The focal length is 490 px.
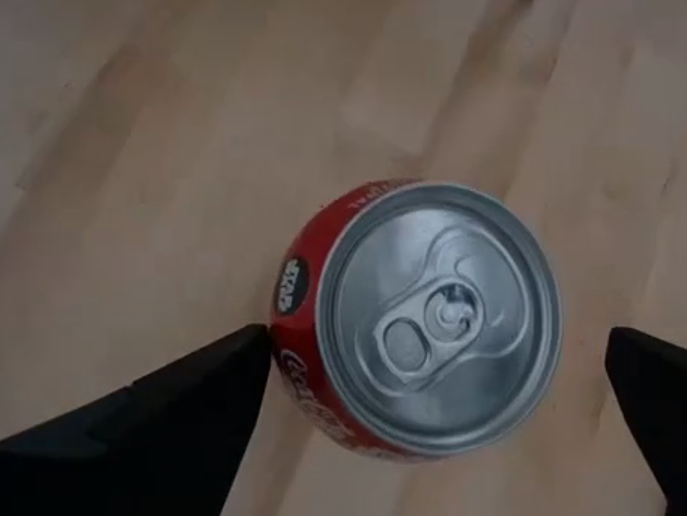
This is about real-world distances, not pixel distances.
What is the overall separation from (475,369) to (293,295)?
0.133 feet

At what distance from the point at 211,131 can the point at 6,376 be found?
0.120 metres

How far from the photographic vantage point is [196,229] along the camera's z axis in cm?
20.9

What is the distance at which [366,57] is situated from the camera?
23.9 cm

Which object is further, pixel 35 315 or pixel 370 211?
pixel 35 315

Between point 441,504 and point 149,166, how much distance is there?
19.3cm

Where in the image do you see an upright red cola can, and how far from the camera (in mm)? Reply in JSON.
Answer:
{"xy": [418, 318], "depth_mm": 97}

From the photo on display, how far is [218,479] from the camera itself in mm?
86

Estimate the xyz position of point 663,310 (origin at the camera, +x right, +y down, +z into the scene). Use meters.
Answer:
(0.182, 0.030, 0.256)

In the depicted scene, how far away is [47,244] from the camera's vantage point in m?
0.197

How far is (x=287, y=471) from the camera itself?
20.2 cm

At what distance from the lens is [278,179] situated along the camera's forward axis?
0.220 metres

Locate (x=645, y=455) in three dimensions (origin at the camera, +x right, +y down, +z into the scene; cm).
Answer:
(5.9, 3.8, 8.7)

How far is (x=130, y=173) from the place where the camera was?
207mm

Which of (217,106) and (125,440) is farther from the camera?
(217,106)

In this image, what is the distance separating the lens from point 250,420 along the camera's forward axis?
97 mm

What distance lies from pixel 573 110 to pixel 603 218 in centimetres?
6.4

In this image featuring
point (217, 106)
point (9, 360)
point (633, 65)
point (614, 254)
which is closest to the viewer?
point (9, 360)
